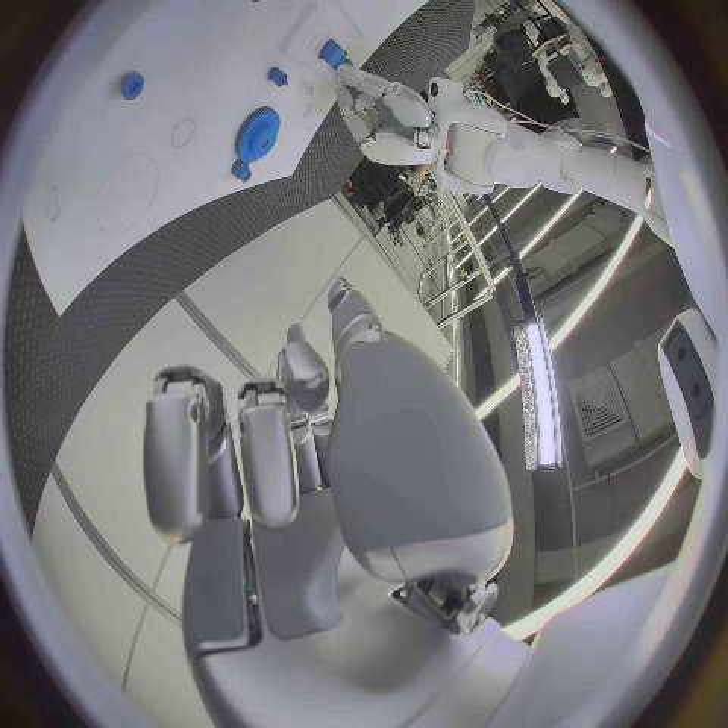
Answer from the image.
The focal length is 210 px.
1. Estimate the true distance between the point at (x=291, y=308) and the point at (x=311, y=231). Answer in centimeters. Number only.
40.8
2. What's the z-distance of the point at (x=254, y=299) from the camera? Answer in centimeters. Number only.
89.0
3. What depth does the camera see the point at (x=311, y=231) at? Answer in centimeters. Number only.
109.5
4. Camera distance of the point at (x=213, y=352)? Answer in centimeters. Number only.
74.3
